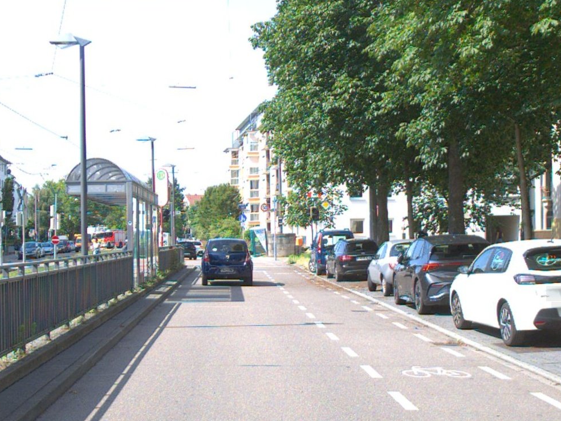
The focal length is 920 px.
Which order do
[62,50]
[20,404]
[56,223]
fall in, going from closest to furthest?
1. [20,404]
2. [62,50]
3. [56,223]

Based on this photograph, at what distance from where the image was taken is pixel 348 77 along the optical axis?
97.1 ft

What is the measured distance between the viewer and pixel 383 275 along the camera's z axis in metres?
25.0

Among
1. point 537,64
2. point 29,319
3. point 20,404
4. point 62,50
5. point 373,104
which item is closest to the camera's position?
point 20,404

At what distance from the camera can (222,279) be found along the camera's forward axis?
30.3 meters

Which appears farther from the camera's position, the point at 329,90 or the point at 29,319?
the point at 329,90

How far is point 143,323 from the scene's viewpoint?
1667 centimetres

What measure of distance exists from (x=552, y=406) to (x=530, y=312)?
451 cm

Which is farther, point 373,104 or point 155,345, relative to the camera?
point 373,104

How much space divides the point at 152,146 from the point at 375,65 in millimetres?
8190

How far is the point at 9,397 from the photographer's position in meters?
8.17

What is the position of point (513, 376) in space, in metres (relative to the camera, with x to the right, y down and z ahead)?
(2.67, 1.82, 10.64)

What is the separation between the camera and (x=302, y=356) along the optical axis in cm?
1240

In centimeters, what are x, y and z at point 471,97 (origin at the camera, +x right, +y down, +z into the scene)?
(473, -268, 2317)

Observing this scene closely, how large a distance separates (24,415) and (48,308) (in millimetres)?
4082

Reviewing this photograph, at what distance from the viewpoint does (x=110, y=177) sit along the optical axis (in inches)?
1075

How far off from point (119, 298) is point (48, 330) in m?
6.91

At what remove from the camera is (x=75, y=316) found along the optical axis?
13.3m

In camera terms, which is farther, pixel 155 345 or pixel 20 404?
pixel 155 345

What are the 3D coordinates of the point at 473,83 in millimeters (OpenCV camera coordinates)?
(4451, -2808, 21554)

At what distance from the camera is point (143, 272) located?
2406 cm

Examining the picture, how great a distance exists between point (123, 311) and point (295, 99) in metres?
14.6

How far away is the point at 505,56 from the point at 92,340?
506 inches
